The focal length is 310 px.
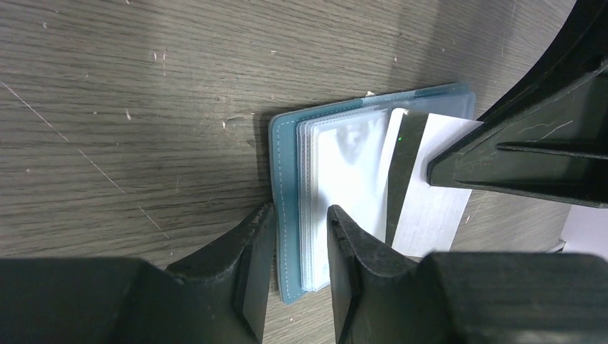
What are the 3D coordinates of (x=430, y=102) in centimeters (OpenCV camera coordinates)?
(7.7, -4.4, 18.7)

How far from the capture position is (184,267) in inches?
2.93

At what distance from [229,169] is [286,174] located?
0.03 m

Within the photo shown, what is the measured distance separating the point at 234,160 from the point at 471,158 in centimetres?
11.6

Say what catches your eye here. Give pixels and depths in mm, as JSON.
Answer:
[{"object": "card holder", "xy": [287, 179], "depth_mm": 143}]

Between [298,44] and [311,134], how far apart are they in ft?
0.13

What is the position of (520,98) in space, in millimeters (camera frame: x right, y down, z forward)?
(104, -36, 147)

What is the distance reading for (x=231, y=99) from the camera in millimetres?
125

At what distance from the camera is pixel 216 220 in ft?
0.45

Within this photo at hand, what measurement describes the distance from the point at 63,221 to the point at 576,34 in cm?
22.4

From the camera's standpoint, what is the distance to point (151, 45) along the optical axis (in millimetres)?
104

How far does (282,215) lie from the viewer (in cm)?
14.9

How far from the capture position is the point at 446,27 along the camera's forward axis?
0.19m

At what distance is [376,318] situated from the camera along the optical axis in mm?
57

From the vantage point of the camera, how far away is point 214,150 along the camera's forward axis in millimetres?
127

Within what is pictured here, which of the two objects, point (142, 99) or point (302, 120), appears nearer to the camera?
point (142, 99)

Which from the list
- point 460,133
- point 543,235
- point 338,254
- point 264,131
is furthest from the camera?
point 543,235

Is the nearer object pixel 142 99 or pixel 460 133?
pixel 142 99
